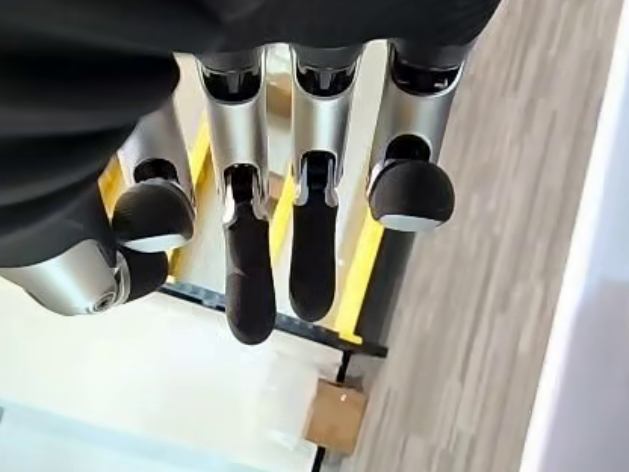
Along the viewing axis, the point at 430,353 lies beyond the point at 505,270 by 0.174 m.
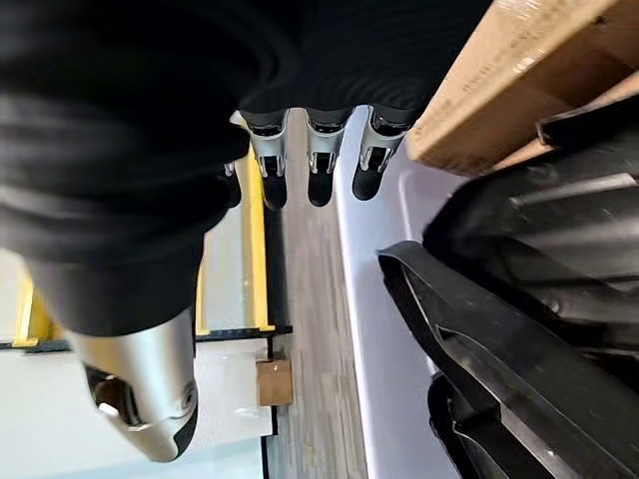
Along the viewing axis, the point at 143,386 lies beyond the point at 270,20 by 0.024 m.
